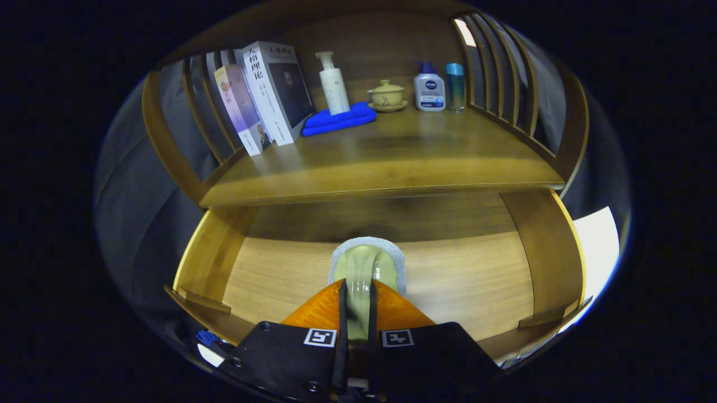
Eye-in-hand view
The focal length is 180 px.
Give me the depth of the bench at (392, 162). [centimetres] It's about 19.1 cm away.
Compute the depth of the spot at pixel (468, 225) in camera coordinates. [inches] Roughly 9.7 in from the viewpoint.
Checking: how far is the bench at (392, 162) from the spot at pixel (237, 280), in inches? Close to 12.9 in.
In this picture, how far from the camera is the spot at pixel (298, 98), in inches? The depth is 11.8 in.
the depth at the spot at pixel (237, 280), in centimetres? The camera is 24.5 cm from the spot at pixel (237, 280).
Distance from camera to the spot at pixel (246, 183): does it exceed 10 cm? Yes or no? yes
